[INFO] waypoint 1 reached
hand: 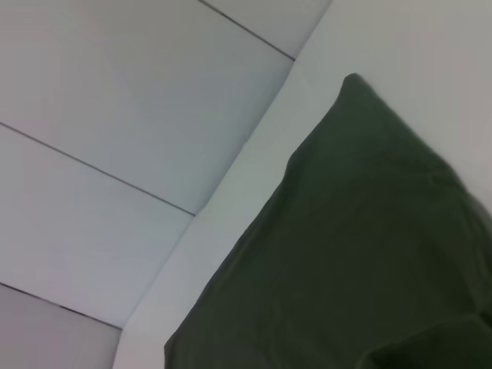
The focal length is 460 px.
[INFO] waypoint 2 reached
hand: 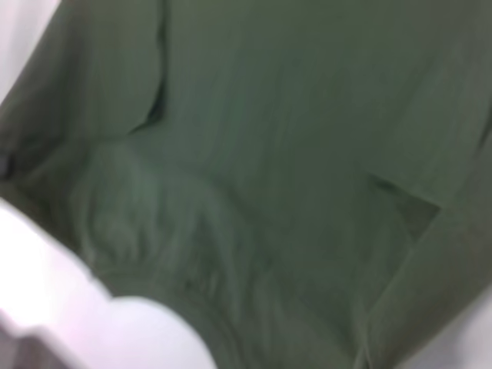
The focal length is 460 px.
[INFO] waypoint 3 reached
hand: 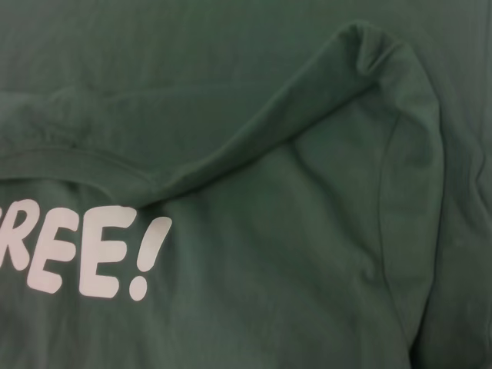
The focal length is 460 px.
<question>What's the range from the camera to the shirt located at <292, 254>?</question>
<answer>23.9 centimetres.</answer>
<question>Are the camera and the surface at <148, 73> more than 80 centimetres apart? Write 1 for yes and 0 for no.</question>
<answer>0</answer>
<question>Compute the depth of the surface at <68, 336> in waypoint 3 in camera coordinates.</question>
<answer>27.6 centimetres.</answer>
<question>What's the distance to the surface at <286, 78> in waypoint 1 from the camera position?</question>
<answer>87.6 centimetres.</answer>
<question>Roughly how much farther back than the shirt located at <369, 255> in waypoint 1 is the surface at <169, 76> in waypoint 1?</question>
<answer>47.0 centimetres.</answer>
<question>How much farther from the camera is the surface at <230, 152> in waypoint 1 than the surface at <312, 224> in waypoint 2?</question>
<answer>65.8 centimetres.</answer>
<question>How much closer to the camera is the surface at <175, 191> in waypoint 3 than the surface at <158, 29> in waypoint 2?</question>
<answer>10.2 centimetres.</answer>
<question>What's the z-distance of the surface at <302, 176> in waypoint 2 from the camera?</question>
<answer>28.9 centimetres.</answer>
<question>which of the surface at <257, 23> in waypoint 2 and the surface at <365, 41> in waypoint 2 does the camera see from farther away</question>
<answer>The surface at <257, 23> in waypoint 2.</answer>
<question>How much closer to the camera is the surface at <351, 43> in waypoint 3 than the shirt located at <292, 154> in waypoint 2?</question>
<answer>4.7 centimetres.</answer>
